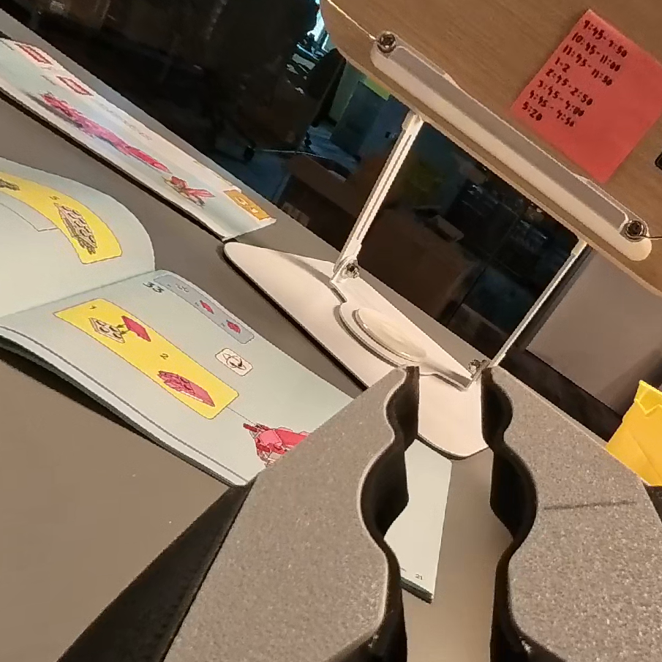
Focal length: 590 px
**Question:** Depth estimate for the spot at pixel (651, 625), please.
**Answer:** Depth: 6.1 cm.

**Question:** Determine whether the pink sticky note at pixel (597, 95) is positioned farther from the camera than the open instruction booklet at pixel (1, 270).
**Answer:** Yes.

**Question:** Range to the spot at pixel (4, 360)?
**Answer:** It's about 23.6 cm away.

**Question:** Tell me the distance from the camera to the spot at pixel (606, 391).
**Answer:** About 390.8 cm.

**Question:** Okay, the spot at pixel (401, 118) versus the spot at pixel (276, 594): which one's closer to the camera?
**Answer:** Going with the spot at pixel (276, 594).

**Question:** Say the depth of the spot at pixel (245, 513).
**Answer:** It's 9.1 cm away.

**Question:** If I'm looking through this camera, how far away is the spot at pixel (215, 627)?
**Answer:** Looks like 7.2 cm.

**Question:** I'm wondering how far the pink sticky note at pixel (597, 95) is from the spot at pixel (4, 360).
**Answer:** Looks like 34.9 cm.

